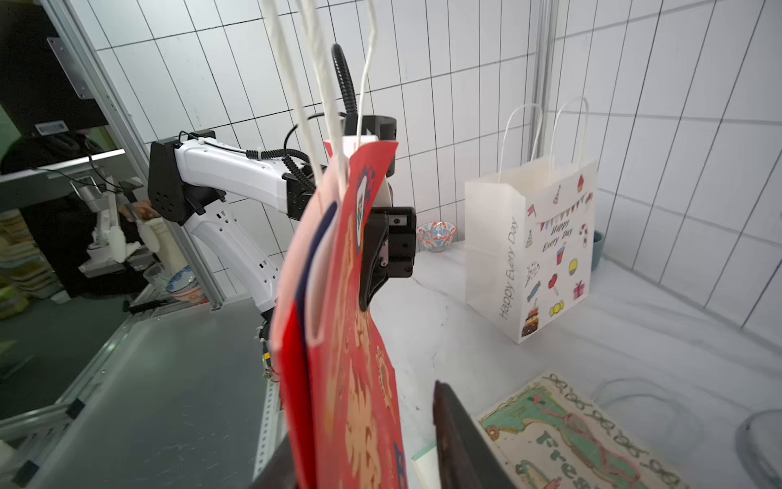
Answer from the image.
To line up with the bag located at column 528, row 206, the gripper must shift right.
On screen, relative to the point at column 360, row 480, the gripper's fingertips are higher.
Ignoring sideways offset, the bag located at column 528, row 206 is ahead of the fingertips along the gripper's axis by 12.5in.
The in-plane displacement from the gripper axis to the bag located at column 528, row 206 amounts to 8.4in right and 1.7in down.
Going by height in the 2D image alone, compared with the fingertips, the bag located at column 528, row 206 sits higher.
